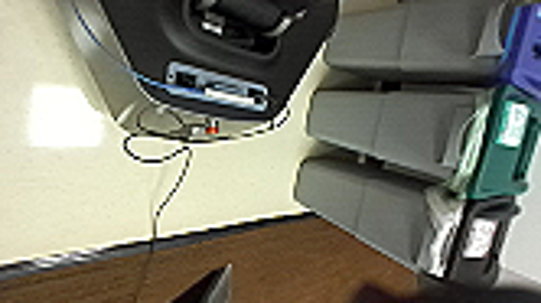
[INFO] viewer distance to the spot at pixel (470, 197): 0.80 metres
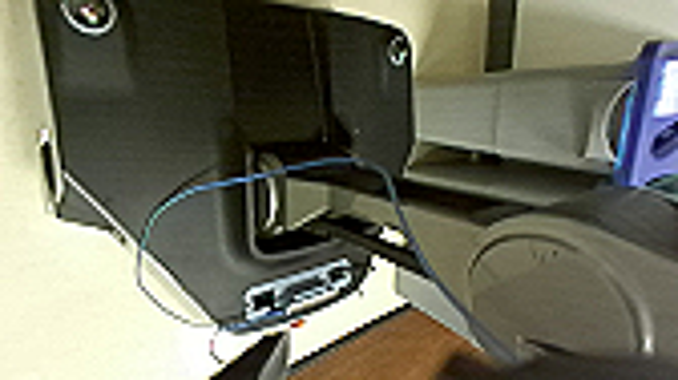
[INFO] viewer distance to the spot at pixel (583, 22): 1.08 metres
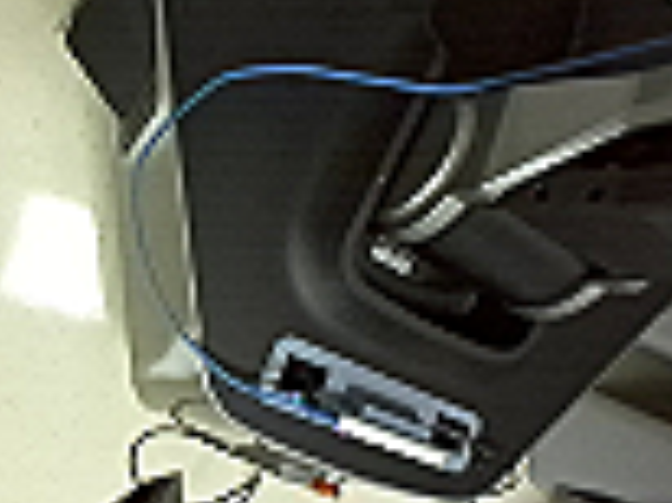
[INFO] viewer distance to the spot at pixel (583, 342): 0.61 metres
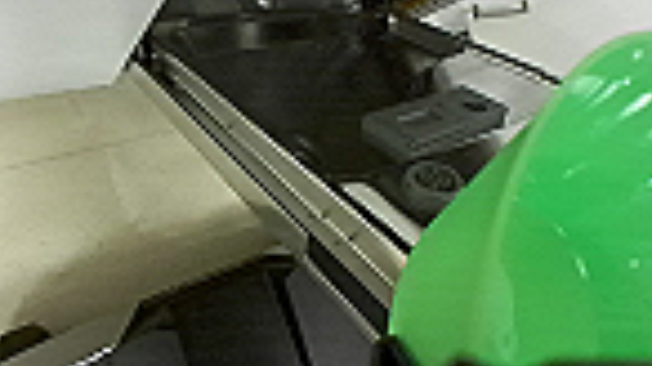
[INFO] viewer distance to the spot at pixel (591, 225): 0.18 metres
